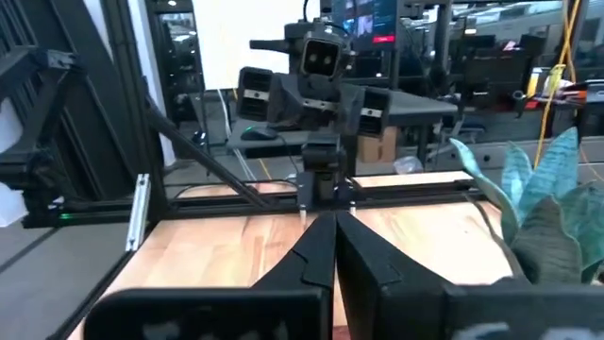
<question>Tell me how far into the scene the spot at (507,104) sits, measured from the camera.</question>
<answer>212.9 cm.</answer>
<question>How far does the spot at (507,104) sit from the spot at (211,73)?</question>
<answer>258.4 cm.</answer>
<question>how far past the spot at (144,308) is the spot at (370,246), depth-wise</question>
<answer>4.2 cm.</answer>
